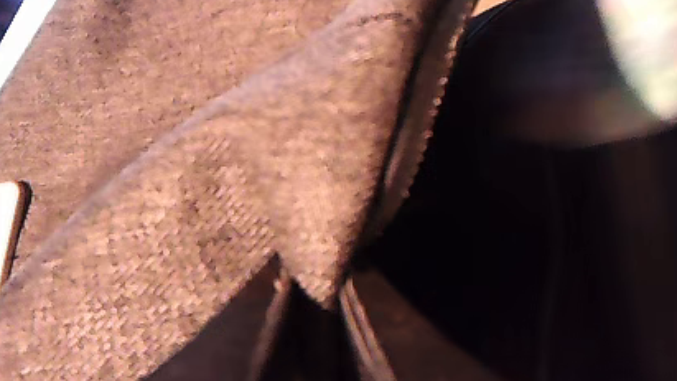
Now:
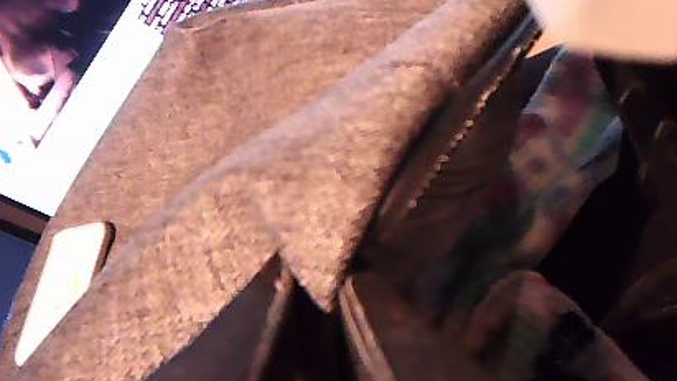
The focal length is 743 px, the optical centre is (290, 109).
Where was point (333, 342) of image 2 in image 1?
on the gripper
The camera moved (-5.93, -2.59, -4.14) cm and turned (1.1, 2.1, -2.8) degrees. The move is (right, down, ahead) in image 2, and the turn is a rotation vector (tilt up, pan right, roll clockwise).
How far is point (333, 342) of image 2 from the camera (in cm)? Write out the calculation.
Match in image 1: it moves with the camera, so can't triangulate
Estimated depth ~ 10.7 cm
